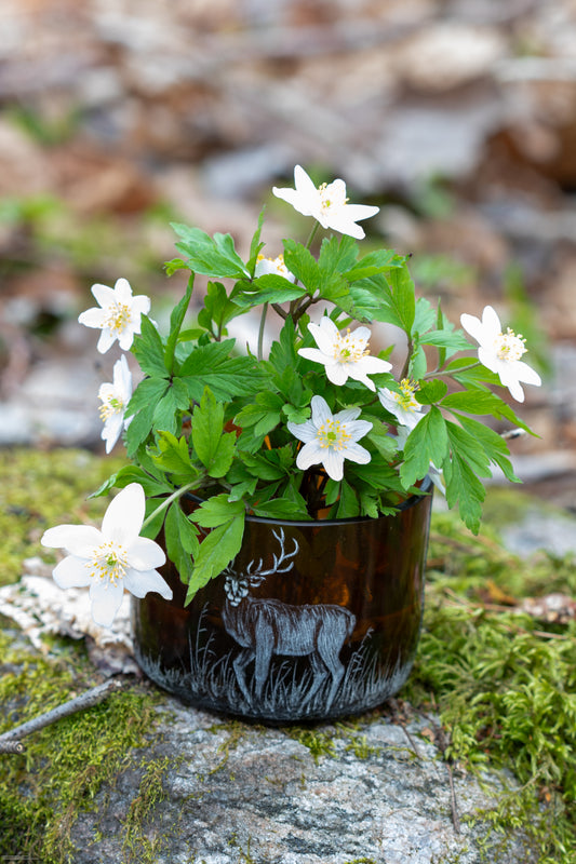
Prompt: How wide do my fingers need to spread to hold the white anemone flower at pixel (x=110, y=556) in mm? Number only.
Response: 34

